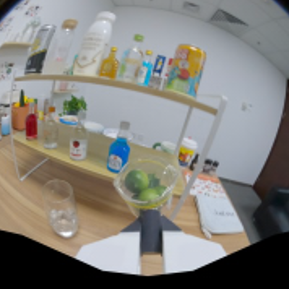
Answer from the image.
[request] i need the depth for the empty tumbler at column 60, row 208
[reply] about 19.1 cm
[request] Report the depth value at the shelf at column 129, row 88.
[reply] about 19.9 cm
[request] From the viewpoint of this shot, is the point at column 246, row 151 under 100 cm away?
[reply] no
